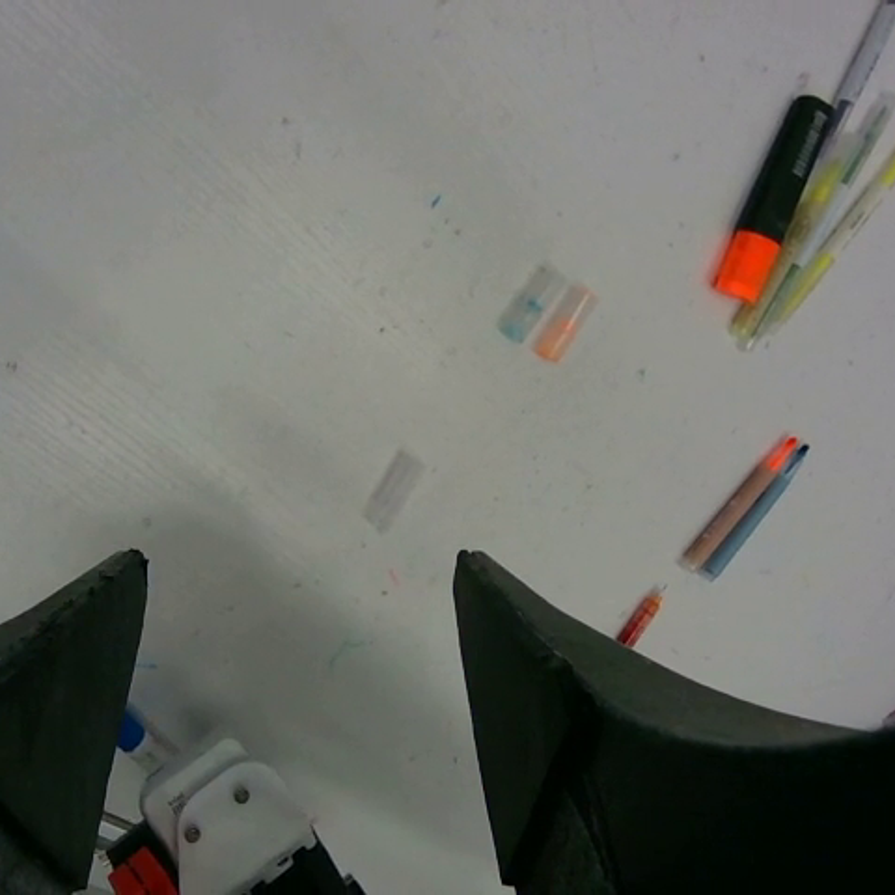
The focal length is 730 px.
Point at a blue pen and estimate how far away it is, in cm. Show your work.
Location: (757, 511)
Edges: (706, 577), (807, 446)
Apparent size = sqrt((807 - 706)^2 + (577 - 446)^2) = 165 px
Real size ≈ 10.6 cm
Distance from the camera = focal length * real size / apparent size = 730 * 10.6 / 165 = 46.9 cm
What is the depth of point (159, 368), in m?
0.32
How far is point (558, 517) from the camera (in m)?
0.42
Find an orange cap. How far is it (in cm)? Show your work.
Location: (744, 269)
Edges: (734, 295), (759, 233)
Apparent size = sqrt((759 - 734)^2 + (295 - 233)^2) = 67 px
Real size ≈ 3.4 cm
Distance from the camera = focal length * real size / apparent size = 730 * 3.4 / 67 = 37.0 cm
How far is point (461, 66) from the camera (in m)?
0.32
